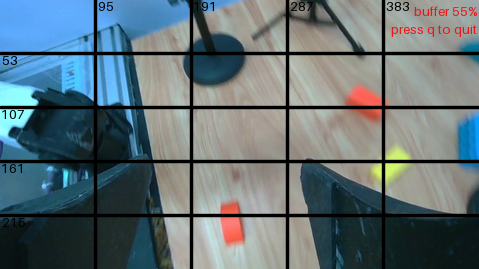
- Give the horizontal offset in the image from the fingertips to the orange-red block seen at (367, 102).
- Right: 18.9 cm.
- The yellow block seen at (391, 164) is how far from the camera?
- ~32.7 cm.
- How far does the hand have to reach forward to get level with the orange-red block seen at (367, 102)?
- ~17.7 cm.
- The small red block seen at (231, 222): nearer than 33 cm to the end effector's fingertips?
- Yep.
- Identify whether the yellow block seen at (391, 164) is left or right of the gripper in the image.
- Right.
